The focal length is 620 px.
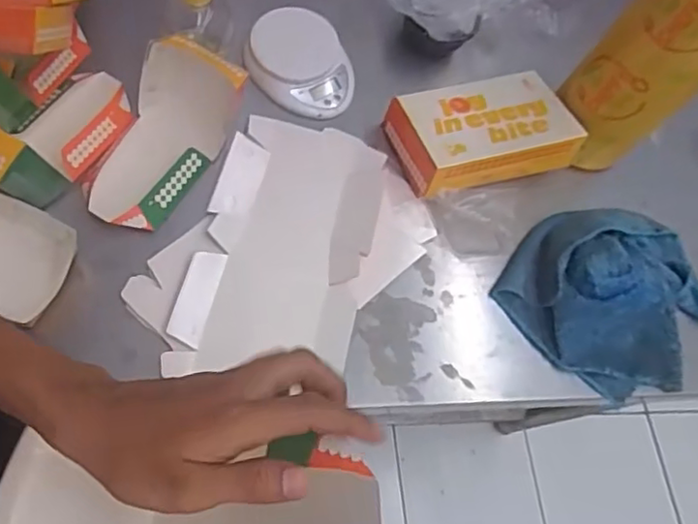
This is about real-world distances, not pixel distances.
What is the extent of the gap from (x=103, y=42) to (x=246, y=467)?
1.964 feet

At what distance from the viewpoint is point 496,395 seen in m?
0.673

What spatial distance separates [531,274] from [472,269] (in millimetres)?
57

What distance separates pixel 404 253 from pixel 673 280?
0.269 metres

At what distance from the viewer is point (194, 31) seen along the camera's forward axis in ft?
2.240

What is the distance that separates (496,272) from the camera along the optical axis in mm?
726

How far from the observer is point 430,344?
2.225 ft

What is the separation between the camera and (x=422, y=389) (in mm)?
659

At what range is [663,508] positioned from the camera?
5.045 feet

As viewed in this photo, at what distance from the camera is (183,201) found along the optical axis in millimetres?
667

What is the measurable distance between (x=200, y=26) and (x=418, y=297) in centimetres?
38.6

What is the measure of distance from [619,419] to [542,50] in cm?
104.2

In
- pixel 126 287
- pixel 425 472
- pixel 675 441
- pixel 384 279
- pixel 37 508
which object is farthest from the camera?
pixel 675 441

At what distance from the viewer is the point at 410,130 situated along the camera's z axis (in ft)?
2.347

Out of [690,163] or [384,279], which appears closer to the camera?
[384,279]

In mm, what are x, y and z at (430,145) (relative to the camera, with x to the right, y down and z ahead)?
(84, -127, 696)

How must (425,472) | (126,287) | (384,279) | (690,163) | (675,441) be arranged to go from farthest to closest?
(675,441)
(425,472)
(690,163)
(384,279)
(126,287)

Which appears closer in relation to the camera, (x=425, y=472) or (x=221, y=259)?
(x=221, y=259)

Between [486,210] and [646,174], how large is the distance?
0.766 feet

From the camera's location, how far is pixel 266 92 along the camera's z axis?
2.398 ft

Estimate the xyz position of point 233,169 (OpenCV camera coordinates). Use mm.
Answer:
(-129, -104, 680)

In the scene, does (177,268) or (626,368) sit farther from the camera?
(626,368)

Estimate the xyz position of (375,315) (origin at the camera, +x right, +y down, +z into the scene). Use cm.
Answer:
(2.4, 5.5, 67.6)
